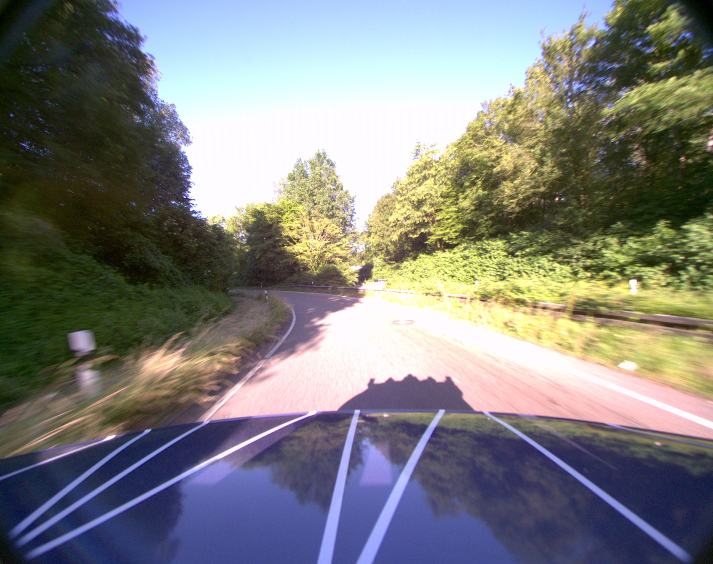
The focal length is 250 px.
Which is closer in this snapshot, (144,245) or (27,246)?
(27,246)

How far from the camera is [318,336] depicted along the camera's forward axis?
25.8ft

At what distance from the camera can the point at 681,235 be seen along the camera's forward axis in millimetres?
12891

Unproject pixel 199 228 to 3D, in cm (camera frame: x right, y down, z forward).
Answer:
(-1162, -408, 1837)

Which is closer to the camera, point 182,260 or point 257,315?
point 257,315

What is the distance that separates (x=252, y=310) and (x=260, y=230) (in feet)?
113

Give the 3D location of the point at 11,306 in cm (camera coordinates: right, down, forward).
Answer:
(-835, 52, 604)

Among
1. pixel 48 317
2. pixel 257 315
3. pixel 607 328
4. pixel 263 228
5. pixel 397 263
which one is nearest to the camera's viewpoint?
pixel 607 328

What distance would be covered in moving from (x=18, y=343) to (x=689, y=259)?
23836 mm

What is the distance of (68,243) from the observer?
11048mm

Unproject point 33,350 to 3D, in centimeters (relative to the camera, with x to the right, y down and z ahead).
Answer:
(-608, 124, 469)

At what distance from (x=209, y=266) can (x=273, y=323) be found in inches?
513

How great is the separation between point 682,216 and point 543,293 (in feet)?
56.5

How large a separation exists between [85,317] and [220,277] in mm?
14081

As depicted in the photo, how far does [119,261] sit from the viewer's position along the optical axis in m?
15.2

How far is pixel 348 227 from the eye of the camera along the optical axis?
152ft

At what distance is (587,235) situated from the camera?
1760cm

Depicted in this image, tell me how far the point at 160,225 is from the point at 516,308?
871 inches

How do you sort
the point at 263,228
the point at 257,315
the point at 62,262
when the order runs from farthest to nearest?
the point at 263,228 > the point at 257,315 > the point at 62,262

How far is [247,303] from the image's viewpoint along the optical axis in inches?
905

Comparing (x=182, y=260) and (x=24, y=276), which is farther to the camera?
(x=182, y=260)

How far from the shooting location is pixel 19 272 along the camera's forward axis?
6304mm

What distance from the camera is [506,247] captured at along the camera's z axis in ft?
80.8
